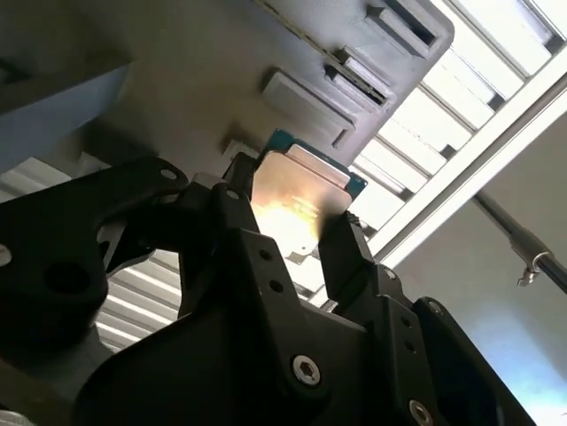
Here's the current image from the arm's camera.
In this picture, how far from the camera is the surface at (554, 178)? Use a full sentence.
Answer: The surface at (554, 178) has a depth from the camera of 866 millimeters.
Please report the distance between the lens and the surface at (530, 234). Tell me briefly.
Answer: The camera depth at the surface at (530, 234) is 416 millimeters.
Please report the distance between the lens and the surface at (345, 128). Use a full sentence.
Answer: The surface at (345, 128) lies at roughly 211 millimeters from the camera.
Find the depth of the surface at (435, 251). Use a full sentence.
Answer: In this image, the depth of the surface at (435, 251) is roughly 1348 millimeters.
How far off is the surface at (525, 309) from whoever took this picture? Use a full sentence.
Answer: Relative to the camera, the surface at (525, 309) sits at a depth of 1524 millimeters.
What's the camera depth reading for the surface at (252, 122)? Use a full sentence.
Answer: The z-distance from the camera to the surface at (252, 122) is 217 millimeters.
Distance of the surface at (370, 273) from the lens? Use a full sentence.
Answer: The surface at (370, 273) appears at a camera distance of 119 millimeters.
